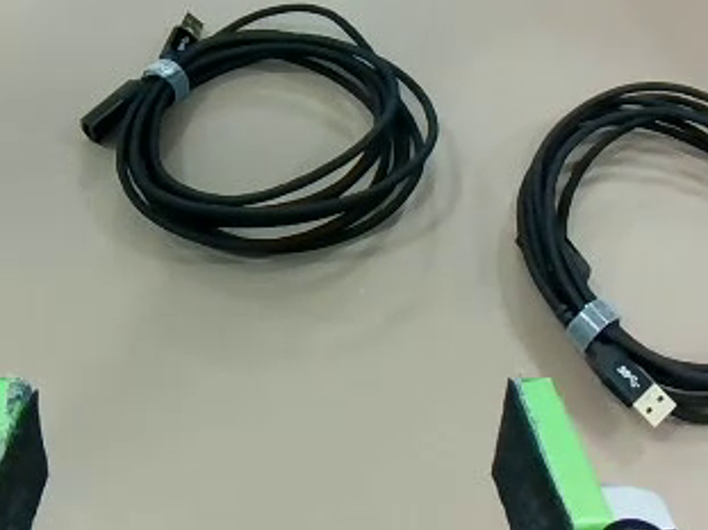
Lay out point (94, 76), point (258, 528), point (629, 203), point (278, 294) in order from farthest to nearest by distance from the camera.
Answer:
point (94, 76) → point (629, 203) → point (278, 294) → point (258, 528)

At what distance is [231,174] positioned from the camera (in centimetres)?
35.7

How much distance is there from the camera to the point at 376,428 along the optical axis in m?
0.30

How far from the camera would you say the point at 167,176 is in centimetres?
33.0

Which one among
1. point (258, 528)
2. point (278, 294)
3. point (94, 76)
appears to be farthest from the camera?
point (94, 76)

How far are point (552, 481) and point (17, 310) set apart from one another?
0.870ft

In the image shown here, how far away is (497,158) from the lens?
0.37m

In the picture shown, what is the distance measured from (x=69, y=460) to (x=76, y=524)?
0.082 ft

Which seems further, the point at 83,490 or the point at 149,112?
the point at 149,112

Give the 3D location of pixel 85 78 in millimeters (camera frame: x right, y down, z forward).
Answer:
(-133, -92, 386)

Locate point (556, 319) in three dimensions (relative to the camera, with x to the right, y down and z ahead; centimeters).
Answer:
(8.2, 2.3, 32.6)

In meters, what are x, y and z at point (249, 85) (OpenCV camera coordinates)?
(-0.049, -0.086, 0.386)

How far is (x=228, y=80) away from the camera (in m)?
0.39

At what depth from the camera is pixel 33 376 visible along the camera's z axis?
11.96 inches

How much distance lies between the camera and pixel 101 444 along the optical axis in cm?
29.1

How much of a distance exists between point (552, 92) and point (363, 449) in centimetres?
20.1

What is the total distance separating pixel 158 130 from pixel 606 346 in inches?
8.22

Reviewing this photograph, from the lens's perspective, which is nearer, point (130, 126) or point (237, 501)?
point (237, 501)

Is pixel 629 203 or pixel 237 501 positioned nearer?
pixel 237 501

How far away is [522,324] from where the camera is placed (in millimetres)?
325

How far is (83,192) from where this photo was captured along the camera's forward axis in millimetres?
350

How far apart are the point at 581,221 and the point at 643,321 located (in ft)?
0.17

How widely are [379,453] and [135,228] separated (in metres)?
0.14
